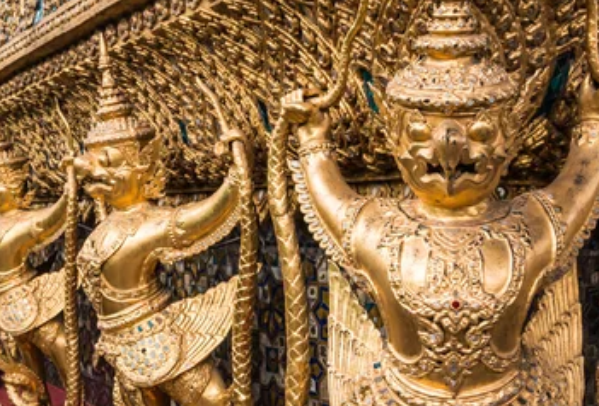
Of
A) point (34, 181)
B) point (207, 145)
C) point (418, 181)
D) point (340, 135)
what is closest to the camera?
point (418, 181)

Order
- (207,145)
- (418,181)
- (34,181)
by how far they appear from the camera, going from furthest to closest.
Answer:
(34,181) → (207,145) → (418,181)

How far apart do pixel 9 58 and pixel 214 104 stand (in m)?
0.92

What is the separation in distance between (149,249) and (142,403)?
22 centimetres

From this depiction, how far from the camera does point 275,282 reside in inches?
49.1

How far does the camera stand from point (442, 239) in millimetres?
724

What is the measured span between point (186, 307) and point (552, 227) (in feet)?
1.80

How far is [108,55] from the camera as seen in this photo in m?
1.37

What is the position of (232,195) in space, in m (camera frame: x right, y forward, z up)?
(-0.08, 1.05, 0.01)

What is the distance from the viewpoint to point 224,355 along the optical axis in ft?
4.60

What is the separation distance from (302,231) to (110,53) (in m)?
0.50

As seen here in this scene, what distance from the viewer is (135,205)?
3.82 ft

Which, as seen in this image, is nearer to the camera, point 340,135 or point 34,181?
point 340,135

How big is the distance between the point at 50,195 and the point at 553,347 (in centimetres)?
163

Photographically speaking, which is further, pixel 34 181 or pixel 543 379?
pixel 34 181

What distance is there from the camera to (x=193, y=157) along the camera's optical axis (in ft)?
4.59

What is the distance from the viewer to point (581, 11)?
0.85 meters

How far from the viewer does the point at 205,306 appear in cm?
113

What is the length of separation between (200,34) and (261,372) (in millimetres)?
524

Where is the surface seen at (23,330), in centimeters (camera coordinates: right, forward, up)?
(-52, 155, -24)

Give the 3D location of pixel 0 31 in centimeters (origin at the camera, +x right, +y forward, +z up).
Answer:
(-73, 203, 42)

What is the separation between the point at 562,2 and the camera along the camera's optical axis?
829 millimetres

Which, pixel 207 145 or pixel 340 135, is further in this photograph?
pixel 207 145
